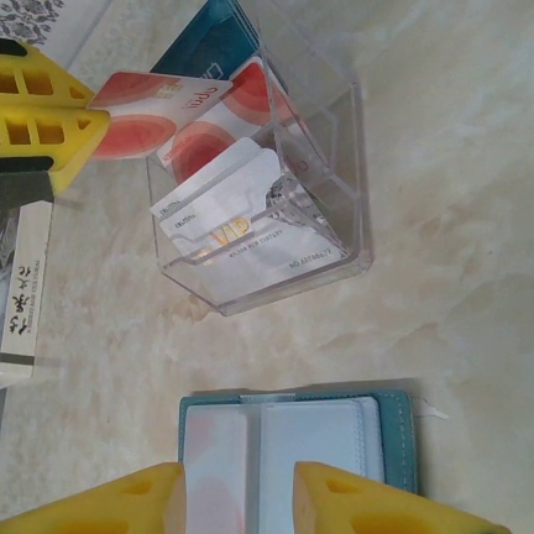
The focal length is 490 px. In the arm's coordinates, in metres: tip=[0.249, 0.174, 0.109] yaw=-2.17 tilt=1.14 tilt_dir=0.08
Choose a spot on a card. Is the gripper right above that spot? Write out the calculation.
Card: at (151, 105)
Where the gripper would land: (499, 477)
Offset right in the image ≈ -0.076 m
Offset up in the image ≈ 0.150 m
Image right, in the arm's axes = (cos(yaw), sin(yaw)) = (cos(-2.17), sin(-2.17)) = (-0.564, -0.826)
Image up, in the arm's axes = (-sin(yaw), cos(yaw)) = (0.826, -0.564)
Move = offset right × image right + offset up × image up = -0.076 × (-0.564, -0.826) + 0.150 × (0.826, -0.564) = (0.167, -0.022) m
Goal = tip + move = (0.249, 0.174) + (0.167, -0.022) = (0.416, 0.152) m
Length of the move = √(0.167² + (-0.022)²) = 0.168 m
Lined up (within 0.02 m)? 0.168 ≥ 0.02, so no
